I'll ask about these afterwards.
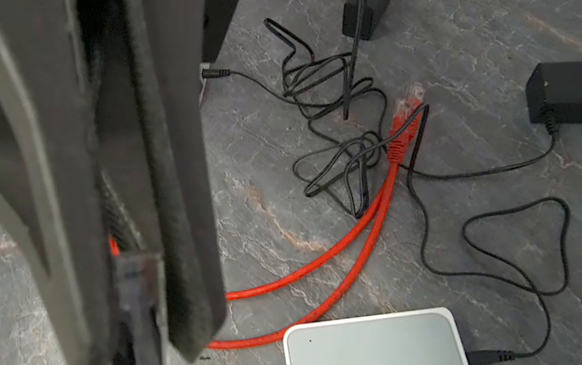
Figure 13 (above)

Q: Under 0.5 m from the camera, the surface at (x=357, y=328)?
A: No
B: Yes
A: B: Yes
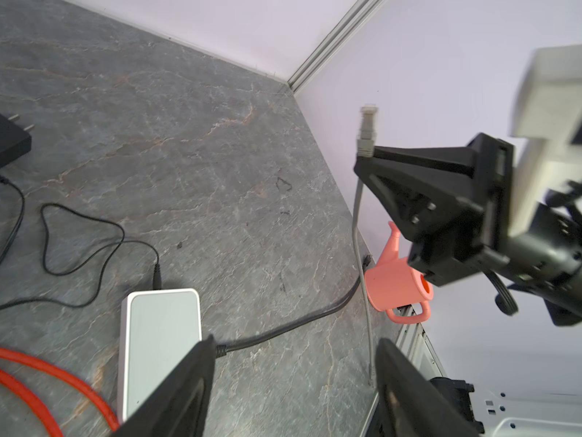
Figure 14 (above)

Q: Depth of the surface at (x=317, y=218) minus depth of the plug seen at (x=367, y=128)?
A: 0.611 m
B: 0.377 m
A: B: 0.377 m
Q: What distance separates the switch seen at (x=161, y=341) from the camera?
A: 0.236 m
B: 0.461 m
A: A: 0.236 m
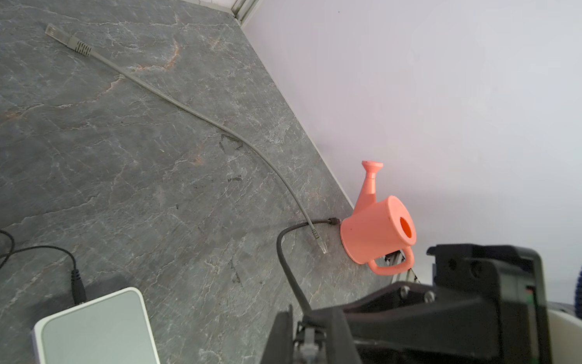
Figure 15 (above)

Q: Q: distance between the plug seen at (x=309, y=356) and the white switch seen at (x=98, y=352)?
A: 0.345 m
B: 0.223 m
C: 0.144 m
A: B: 0.223 m
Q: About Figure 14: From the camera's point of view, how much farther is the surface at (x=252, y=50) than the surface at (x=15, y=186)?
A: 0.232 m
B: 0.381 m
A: B: 0.381 m
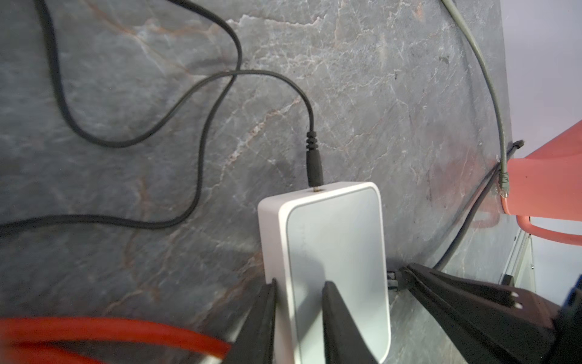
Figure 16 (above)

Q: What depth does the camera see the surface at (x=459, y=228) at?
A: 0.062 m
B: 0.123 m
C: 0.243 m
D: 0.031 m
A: C: 0.243 m
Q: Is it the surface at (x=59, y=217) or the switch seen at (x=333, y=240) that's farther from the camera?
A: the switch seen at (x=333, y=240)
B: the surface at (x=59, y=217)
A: A: the switch seen at (x=333, y=240)
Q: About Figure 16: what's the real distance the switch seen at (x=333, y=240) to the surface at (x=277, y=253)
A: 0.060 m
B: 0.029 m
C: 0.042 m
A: B: 0.029 m
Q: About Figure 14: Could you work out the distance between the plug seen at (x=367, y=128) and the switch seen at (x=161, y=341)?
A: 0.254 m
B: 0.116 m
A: A: 0.254 m
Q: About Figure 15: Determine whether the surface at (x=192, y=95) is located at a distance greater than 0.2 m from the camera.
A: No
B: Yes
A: B: Yes
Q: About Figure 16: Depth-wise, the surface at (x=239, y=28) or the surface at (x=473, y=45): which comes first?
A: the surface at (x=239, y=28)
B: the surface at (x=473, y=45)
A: A: the surface at (x=239, y=28)
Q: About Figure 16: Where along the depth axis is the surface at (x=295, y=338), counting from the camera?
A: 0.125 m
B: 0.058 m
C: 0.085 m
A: C: 0.085 m
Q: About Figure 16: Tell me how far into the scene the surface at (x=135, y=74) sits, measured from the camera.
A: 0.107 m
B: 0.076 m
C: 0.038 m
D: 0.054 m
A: B: 0.076 m
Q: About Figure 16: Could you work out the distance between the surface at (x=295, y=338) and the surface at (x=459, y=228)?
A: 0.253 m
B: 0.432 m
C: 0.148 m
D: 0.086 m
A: A: 0.253 m
